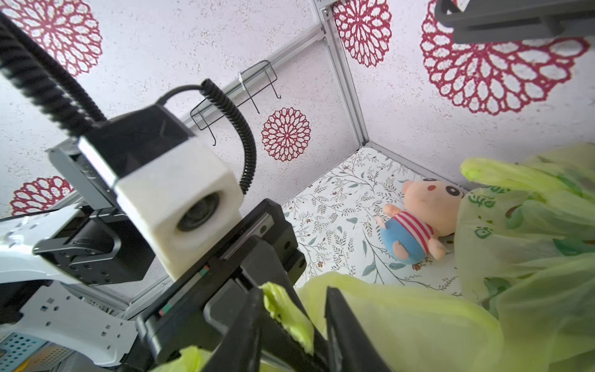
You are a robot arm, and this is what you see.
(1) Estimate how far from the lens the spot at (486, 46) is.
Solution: Roughly 30.0 cm.
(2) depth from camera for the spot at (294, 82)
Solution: Roughly 63.0 cm.
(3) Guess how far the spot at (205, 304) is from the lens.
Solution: Roughly 10.6 cm.
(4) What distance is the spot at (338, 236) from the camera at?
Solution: Roughly 53.6 cm.
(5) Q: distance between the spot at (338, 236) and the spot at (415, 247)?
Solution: Roughly 19.6 cm.
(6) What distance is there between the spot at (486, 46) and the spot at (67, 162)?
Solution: Roughly 50.2 cm.
